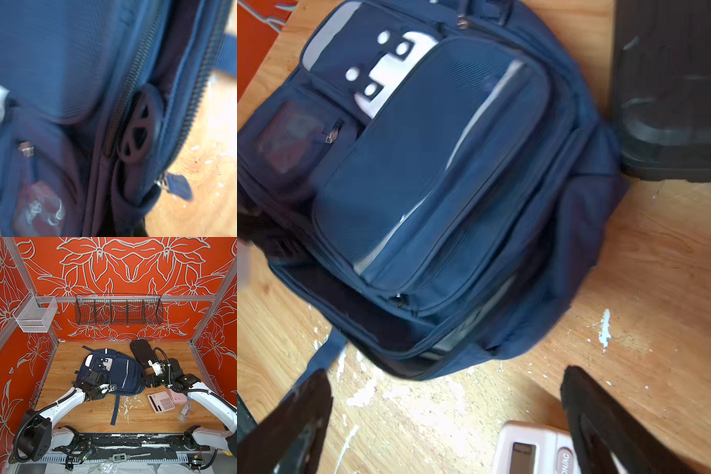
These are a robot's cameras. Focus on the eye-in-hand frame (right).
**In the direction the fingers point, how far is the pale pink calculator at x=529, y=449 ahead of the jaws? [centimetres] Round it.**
Roughly 4 cm ahead of the tips.

